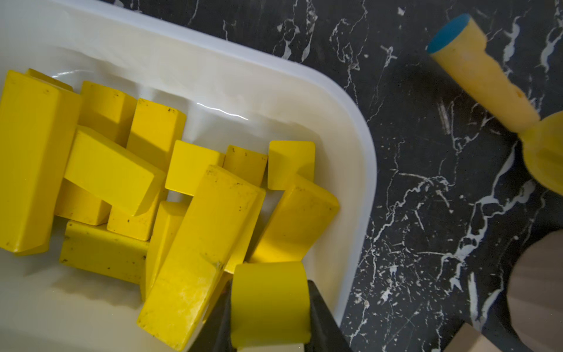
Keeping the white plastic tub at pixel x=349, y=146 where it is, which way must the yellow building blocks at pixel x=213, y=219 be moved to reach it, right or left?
right
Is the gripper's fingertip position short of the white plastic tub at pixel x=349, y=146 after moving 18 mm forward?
Yes
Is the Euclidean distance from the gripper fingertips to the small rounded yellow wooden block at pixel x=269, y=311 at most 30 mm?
Yes
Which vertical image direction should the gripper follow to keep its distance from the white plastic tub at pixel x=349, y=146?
down
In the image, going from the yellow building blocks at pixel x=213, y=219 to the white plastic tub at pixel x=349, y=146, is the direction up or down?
up
